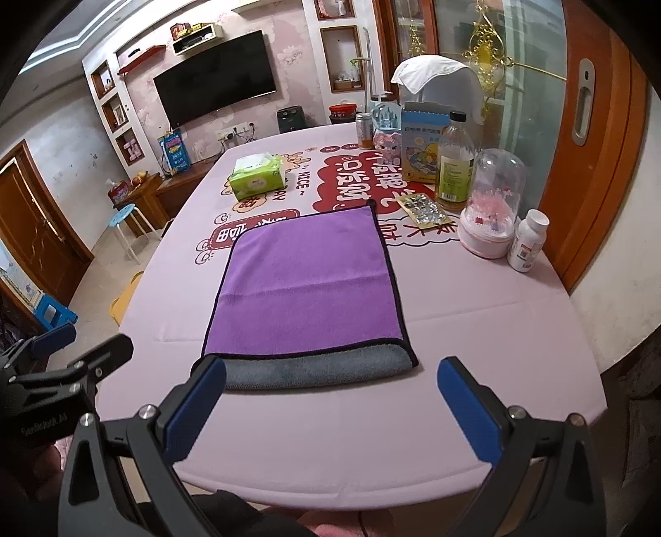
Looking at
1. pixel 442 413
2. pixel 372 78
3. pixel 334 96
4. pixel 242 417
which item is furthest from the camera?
pixel 334 96

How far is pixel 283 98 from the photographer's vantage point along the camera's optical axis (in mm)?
1753

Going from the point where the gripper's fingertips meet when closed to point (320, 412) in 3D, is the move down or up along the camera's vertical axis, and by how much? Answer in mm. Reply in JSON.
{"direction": "down", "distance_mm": 114}

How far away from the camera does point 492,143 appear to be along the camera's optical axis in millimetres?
556

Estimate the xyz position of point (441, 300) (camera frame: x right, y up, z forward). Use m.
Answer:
(0.158, -0.024, 0.341)

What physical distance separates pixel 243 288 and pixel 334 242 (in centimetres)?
17.5

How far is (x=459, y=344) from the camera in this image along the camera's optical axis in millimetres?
295

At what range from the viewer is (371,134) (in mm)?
661

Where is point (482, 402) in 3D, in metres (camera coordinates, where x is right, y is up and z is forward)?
(0.052, -0.042, 0.070)

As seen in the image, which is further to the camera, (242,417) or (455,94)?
(455,94)

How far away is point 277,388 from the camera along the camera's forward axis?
0.951ft

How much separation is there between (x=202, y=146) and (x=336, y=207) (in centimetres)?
234.5

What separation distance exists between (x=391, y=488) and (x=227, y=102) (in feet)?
8.389

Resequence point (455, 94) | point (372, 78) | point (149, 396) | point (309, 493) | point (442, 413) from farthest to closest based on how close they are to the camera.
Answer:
1. point (372, 78)
2. point (455, 94)
3. point (149, 396)
4. point (442, 413)
5. point (309, 493)

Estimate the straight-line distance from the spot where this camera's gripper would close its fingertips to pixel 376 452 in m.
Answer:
0.187

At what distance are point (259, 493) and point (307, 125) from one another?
7.575 ft

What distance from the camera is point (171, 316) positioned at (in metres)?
0.399

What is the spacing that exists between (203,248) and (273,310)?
269mm

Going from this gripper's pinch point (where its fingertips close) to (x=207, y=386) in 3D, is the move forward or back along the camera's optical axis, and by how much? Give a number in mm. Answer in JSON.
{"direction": "back", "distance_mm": 40}

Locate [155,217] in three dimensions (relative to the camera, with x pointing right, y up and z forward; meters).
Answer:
(-1.787, 0.668, 2.028)

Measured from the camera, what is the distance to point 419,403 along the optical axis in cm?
25.9

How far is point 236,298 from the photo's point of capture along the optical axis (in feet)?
1.288

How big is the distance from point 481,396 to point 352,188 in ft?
1.807

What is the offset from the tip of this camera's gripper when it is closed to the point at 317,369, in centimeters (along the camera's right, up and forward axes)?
(-1.9, -6.7, 16.5)

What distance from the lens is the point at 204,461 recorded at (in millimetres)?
237

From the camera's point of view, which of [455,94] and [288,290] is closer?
[288,290]

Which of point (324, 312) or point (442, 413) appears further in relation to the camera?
point (324, 312)
